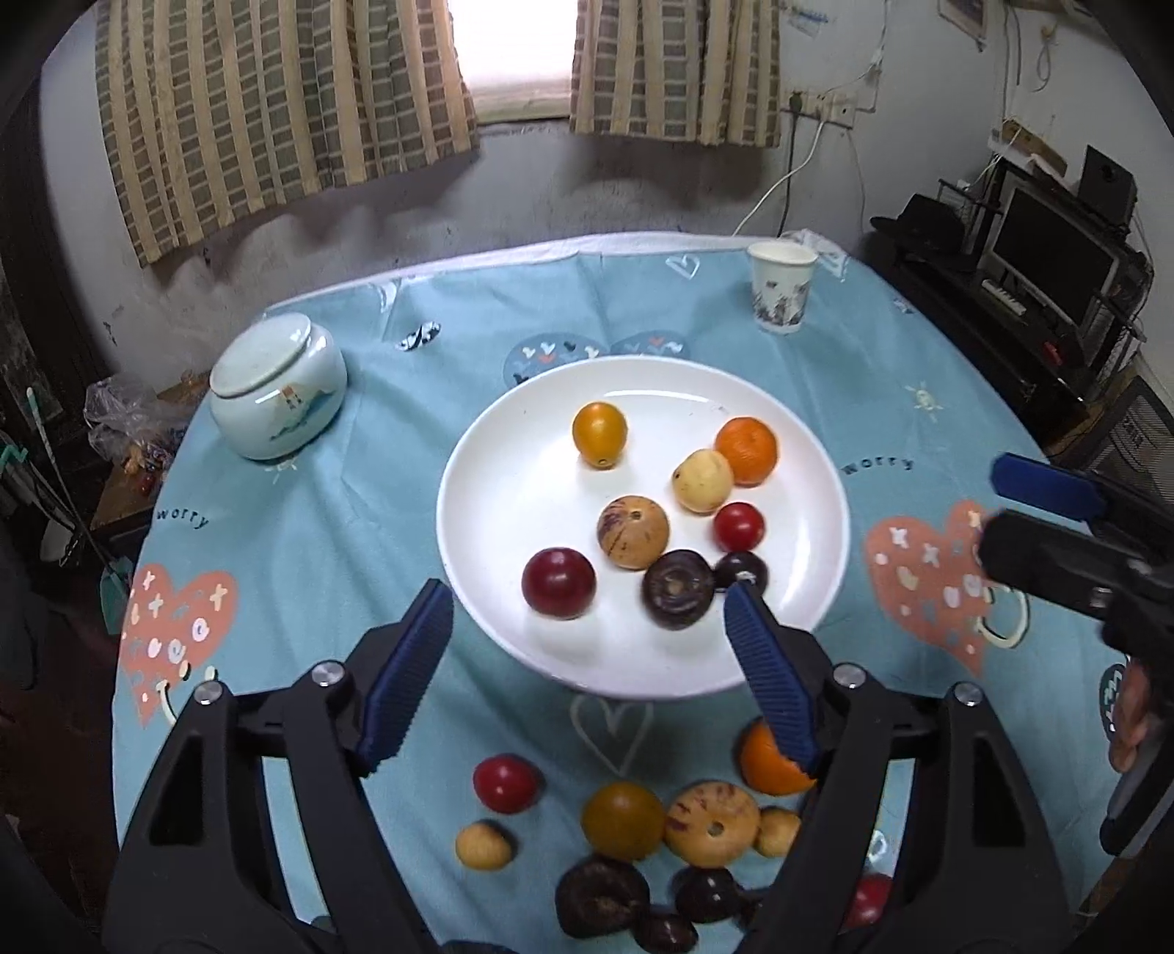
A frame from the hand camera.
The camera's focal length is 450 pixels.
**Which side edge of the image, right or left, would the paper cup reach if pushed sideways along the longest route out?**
left

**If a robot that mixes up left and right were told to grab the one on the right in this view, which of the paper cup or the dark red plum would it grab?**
the dark red plum

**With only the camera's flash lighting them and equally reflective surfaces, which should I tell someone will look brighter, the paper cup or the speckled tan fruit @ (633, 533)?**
the speckled tan fruit

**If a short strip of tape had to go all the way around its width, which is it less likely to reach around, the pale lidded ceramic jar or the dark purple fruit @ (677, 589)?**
the pale lidded ceramic jar

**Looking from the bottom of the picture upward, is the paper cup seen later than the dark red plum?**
yes

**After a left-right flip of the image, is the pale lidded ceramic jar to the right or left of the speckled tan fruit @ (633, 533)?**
right

